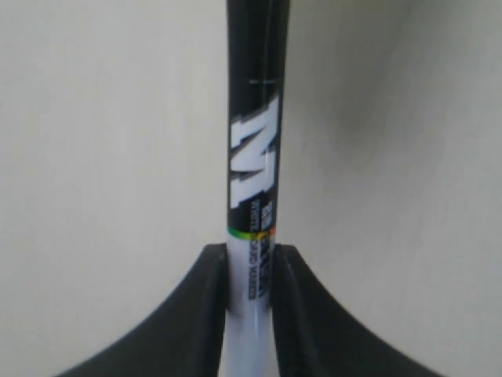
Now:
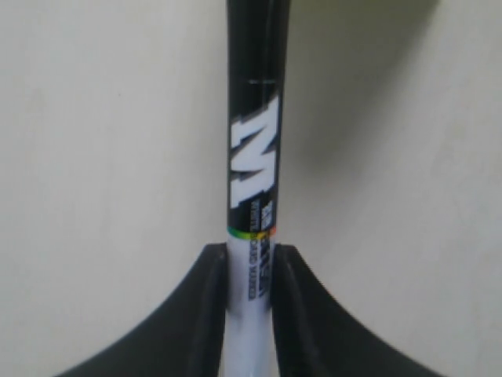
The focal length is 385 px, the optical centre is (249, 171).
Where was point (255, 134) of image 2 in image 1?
moved
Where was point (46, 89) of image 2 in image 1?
[110, 62]
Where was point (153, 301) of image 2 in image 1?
hidden
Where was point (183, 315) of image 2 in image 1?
on the gripper
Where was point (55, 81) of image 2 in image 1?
[117, 51]
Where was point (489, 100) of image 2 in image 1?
out of view
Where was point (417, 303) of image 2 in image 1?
out of view
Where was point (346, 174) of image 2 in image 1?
[448, 53]
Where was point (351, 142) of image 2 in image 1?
[447, 15]
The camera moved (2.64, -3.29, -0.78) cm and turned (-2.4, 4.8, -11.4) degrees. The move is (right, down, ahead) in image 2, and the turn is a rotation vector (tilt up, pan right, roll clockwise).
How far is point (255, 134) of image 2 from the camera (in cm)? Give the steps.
Match in image 1: it moved, so can't triangulate
Depth ≈ 8.8 cm
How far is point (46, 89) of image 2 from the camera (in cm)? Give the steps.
Match in image 1: (110, 62)
Lens distortion: small
Corrected for the turn = (110, 62) rotated by (2.4, -4.8, 11.4) degrees = (98, 11)
Disparity in y = 11 - 89 = -78 px
Pixels from centre = 11 - 171 = -160 px
Depth = (focal length · move down - pixels from centre · move ahead) / disparity = (385 · (-3.29) - (-160) · (-0.78)) / (-78) = (-1266.65 - 124.8) / (-78) = -1391.45 / (-78) = 17.8 cm
